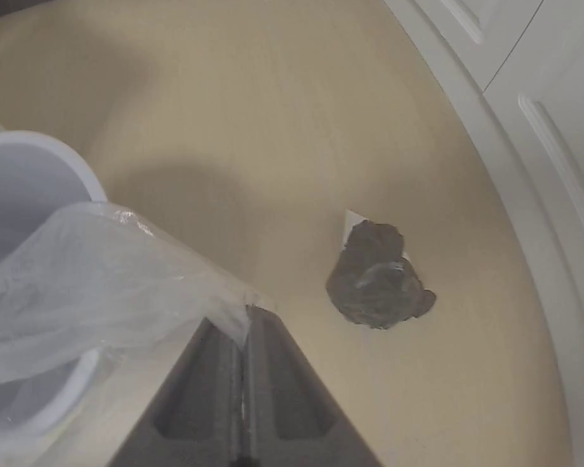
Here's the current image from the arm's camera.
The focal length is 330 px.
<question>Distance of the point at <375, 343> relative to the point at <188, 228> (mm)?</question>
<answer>Looks like 277 mm.</answer>
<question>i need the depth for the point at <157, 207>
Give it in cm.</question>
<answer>Estimated at 43.2 cm.</answer>
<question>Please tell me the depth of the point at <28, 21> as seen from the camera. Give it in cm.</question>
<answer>The camera is 53.1 cm from the point at <28, 21>.</answer>
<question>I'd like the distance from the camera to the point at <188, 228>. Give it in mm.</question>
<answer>Depth: 427 mm.</answer>
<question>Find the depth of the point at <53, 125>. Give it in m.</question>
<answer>Approximately 0.455 m.</answer>
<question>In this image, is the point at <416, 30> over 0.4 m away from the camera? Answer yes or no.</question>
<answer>yes</answer>
